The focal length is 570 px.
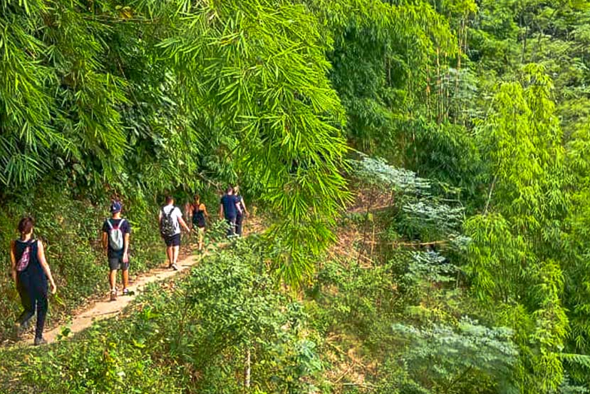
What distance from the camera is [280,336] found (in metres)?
5.35

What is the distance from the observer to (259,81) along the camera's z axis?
6.98ft

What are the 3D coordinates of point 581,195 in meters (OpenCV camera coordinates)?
(4.47, -0.03, 8.82)

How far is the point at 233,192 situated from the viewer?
28.6 ft

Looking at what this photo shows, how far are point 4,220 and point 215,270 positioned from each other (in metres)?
3.08

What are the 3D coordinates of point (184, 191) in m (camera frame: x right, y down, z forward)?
(-2.02, -0.10, 10.55)

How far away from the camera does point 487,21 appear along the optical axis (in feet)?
61.5

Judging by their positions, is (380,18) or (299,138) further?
(380,18)

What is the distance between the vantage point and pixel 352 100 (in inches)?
376

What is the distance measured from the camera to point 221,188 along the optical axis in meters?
11.2

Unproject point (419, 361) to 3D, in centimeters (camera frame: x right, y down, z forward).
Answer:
(165, 217, 758)

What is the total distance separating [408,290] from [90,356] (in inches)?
238

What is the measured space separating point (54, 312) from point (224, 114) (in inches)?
204

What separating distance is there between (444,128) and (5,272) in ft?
26.9

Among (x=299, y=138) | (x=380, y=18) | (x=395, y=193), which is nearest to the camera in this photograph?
(x=299, y=138)

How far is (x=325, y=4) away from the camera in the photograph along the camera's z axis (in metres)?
7.67

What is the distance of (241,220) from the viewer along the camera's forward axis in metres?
9.09

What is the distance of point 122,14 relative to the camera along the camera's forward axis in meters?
2.81

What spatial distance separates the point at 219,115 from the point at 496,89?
30.6 ft

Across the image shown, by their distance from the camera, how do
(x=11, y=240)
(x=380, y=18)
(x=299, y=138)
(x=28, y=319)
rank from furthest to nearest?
(x=380, y=18)
(x=11, y=240)
(x=28, y=319)
(x=299, y=138)

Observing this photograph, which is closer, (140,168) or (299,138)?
(299,138)

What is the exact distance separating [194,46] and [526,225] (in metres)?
7.87

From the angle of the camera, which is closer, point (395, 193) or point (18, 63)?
point (18, 63)
